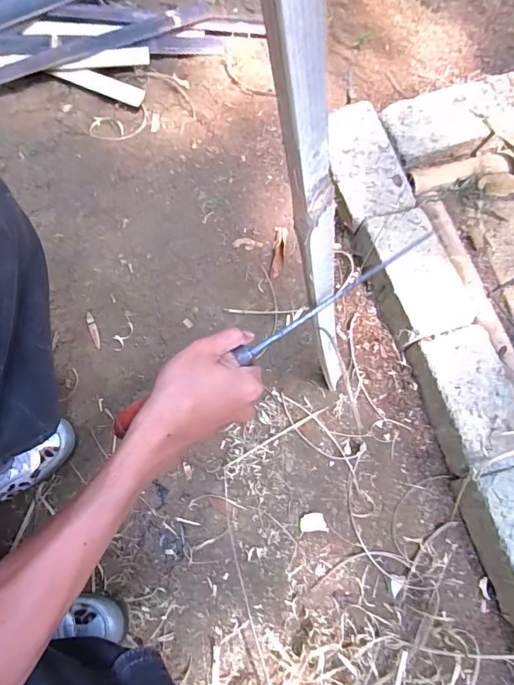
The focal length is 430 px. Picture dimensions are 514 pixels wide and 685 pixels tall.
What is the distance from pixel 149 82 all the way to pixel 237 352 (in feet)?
2.350

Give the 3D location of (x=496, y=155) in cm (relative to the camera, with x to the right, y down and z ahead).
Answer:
(39.9, -31.0, 84.9)

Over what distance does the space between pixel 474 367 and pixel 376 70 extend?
633 mm

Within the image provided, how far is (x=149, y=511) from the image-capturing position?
0.588 m

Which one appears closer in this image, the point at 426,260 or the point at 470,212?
the point at 426,260

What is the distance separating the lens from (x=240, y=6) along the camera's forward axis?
963 millimetres

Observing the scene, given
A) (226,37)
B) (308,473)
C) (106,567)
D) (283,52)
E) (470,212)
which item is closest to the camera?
(283,52)

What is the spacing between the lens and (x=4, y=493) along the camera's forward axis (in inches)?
20.30

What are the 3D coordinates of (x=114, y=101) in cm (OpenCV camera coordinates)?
(-27.2, -43.4, 82.2)

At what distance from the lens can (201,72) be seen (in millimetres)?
881

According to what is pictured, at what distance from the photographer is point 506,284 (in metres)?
0.755

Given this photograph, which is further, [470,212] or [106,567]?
[470,212]

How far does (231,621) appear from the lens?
556 millimetres

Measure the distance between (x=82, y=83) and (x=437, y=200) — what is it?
0.673 metres

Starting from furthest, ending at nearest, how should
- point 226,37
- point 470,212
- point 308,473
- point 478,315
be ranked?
point 226,37 → point 470,212 → point 478,315 → point 308,473

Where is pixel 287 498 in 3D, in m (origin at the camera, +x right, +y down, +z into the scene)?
(0.041, 0.241, 0.637)

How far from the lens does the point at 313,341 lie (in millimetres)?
727

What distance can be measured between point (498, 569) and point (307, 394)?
0.353 metres

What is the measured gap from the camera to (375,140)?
793 millimetres

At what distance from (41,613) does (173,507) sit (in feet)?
1.158

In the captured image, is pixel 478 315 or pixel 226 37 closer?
pixel 478 315

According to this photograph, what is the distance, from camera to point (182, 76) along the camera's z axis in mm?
871

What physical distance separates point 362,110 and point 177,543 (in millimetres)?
767
